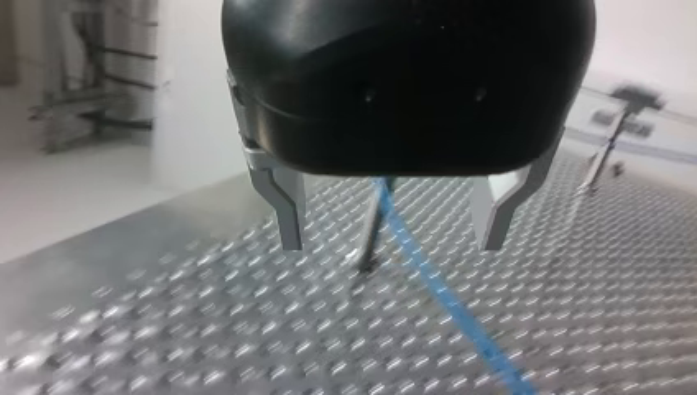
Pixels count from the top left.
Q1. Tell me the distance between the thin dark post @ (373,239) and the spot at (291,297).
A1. roughly 6.4 centimeters

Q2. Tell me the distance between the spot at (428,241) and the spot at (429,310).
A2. roughly 8.1 centimeters

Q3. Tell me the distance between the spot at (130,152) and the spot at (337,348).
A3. roughly 195.6 centimeters

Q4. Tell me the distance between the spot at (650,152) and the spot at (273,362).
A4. roughly 105.7 centimeters

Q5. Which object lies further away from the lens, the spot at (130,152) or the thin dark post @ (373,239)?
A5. the spot at (130,152)

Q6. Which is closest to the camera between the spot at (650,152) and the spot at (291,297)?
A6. the spot at (291,297)

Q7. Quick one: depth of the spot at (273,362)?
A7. roughly 22.5 centimeters

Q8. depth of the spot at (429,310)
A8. roughly 28.7 centimeters

